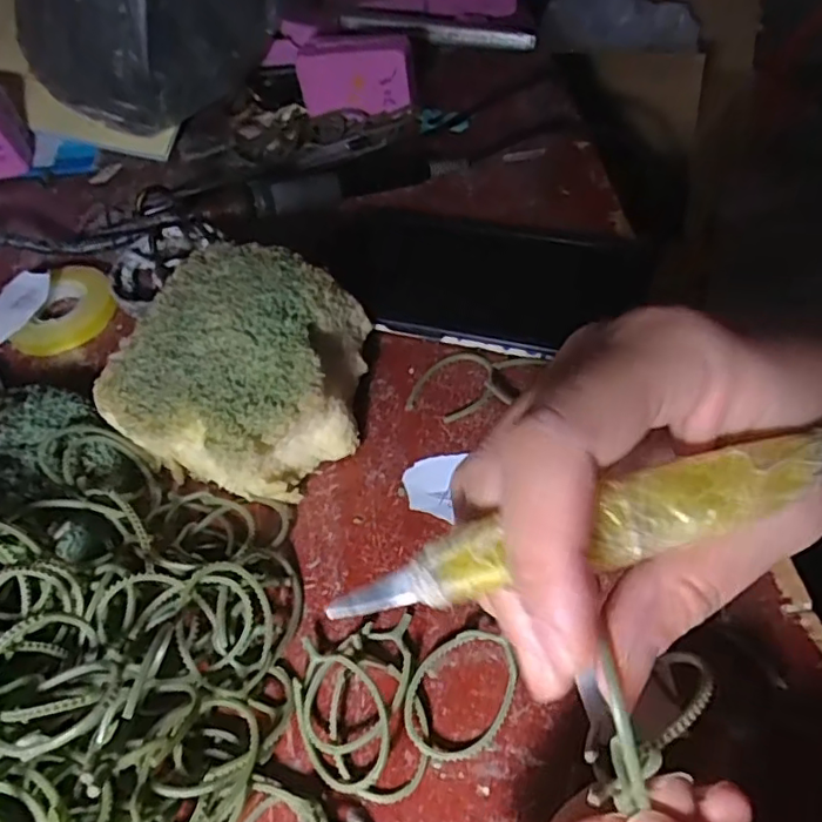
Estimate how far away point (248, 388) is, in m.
0.264
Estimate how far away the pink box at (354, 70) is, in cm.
42.8
